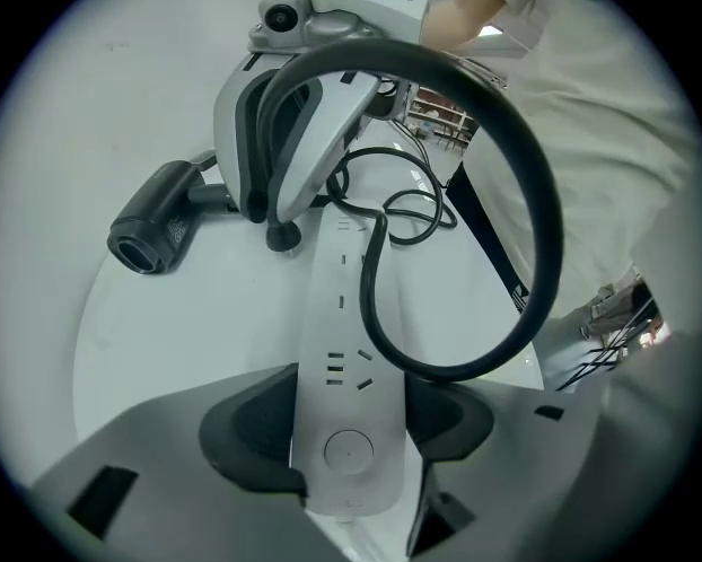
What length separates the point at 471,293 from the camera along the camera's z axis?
0.148 metres

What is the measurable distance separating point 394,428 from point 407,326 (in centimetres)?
7.5

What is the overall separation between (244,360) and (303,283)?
0.073 m

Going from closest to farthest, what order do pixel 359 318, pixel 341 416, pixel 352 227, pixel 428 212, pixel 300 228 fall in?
pixel 341 416, pixel 359 318, pixel 352 227, pixel 300 228, pixel 428 212

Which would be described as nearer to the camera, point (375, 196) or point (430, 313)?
point (430, 313)

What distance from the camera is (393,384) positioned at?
0.075 m

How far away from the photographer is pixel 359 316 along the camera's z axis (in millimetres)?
94

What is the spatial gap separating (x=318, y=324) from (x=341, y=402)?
4.1 cm

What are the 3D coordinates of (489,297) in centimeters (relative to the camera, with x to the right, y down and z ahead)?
(14.3, 1.7, 14.8)

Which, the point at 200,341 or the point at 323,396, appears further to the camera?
the point at 200,341

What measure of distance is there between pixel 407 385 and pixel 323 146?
121mm

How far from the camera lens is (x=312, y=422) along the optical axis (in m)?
0.065

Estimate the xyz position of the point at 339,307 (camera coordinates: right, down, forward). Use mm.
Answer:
(-7, 15, 95)

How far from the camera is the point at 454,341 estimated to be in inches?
4.88

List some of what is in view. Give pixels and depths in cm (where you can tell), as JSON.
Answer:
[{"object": "thick black cord", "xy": [544, 217]}, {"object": "white power strip", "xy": [345, 363], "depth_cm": 8.0}]

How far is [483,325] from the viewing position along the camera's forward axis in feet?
0.435

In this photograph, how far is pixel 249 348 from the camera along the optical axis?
10.6cm

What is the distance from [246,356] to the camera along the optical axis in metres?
0.103
